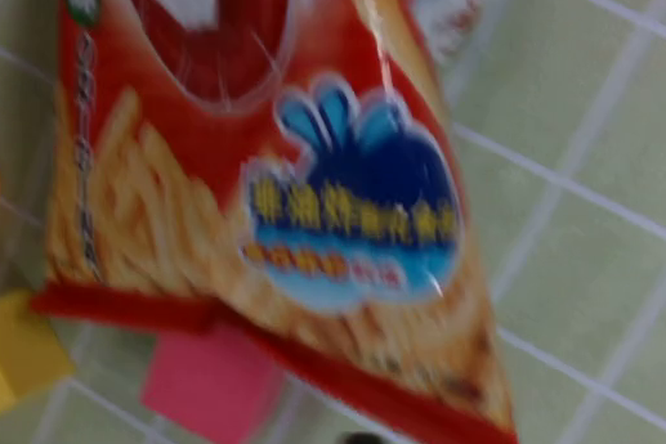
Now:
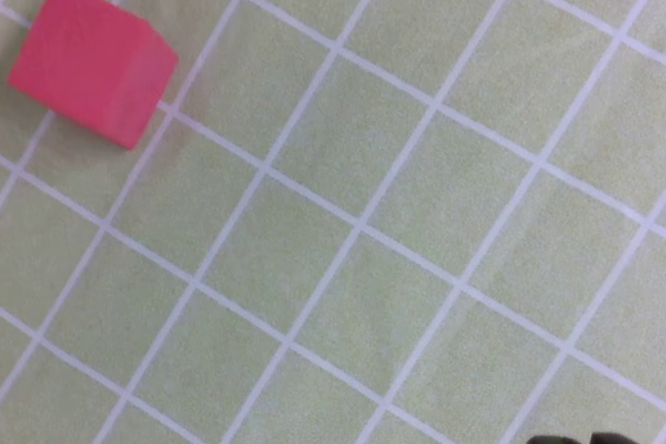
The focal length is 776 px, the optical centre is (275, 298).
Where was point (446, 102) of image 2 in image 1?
[609, 385]
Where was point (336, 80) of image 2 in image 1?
hidden
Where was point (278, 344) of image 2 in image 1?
out of view
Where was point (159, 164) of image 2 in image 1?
[291, 433]
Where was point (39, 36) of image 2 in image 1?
[164, 359]
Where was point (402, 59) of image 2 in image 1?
[555, 336]
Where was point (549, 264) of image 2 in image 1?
out of view
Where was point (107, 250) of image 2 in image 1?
out of view
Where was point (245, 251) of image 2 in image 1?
out of view
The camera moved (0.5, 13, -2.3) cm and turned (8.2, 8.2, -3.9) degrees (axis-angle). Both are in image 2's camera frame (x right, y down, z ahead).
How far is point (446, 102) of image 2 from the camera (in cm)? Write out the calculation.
In image 1: (609, 385)
Lens distortion: small
Corrected for the turn = (609, 385) rotated by (-8.2, -8.2, 3.9) degrees = (481, 512)
Shift in y = 512 − 102 = 410 px
Pixels from centre = 512 − 298 = 214 px
Depth = (focal length × move down − pixels from centre × move ahead) ÷ shift = (776 × 13 − 214 × (-2.3)) ÷ 410 = (10088 − (-492.2)) ÷ 410 = 10580.2 ÷ 410 = 25.8 cm
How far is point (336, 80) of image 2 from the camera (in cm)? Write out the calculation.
In image 1: hidden, so can't triangulate
Depth ≈ 26.7 cm
